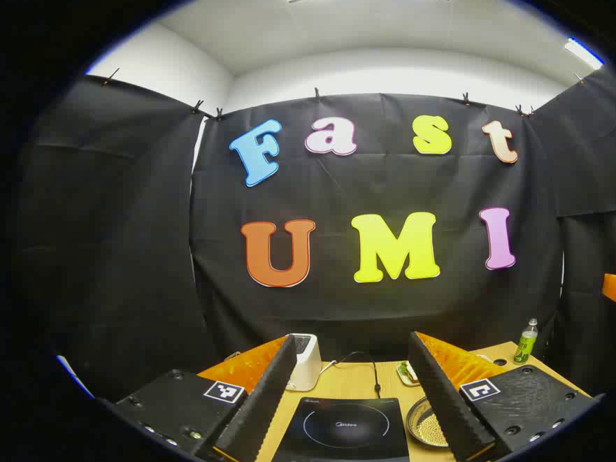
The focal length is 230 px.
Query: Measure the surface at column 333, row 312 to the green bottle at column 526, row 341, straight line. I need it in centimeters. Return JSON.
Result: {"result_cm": 71.0}
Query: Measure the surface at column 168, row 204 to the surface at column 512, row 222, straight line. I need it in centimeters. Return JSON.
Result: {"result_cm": 146.7}
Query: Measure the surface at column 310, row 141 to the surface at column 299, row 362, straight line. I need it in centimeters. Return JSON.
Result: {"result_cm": 91.1}
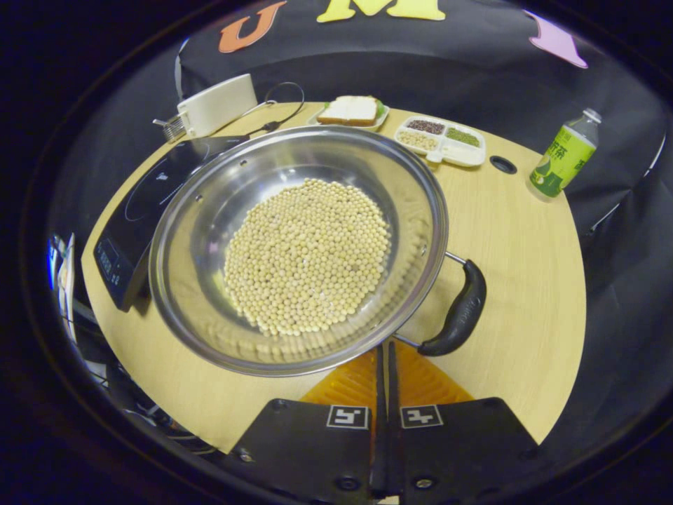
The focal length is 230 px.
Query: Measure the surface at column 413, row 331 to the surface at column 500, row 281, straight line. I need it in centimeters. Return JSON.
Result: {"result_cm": 11.9}
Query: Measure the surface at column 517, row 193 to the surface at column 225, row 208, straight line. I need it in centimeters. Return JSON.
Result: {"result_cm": 42.6}
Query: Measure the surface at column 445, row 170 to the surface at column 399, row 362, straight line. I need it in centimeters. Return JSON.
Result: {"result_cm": 31.8}
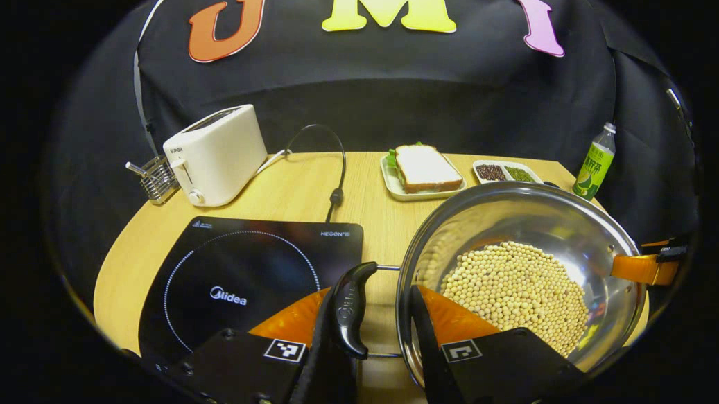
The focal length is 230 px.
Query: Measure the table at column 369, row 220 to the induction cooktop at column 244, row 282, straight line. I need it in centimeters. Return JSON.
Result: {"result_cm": 19.5}
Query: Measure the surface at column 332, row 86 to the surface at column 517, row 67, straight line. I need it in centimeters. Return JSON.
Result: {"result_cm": 50.1}
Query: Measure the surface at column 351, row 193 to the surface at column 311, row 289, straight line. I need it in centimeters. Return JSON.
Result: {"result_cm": 22.0}
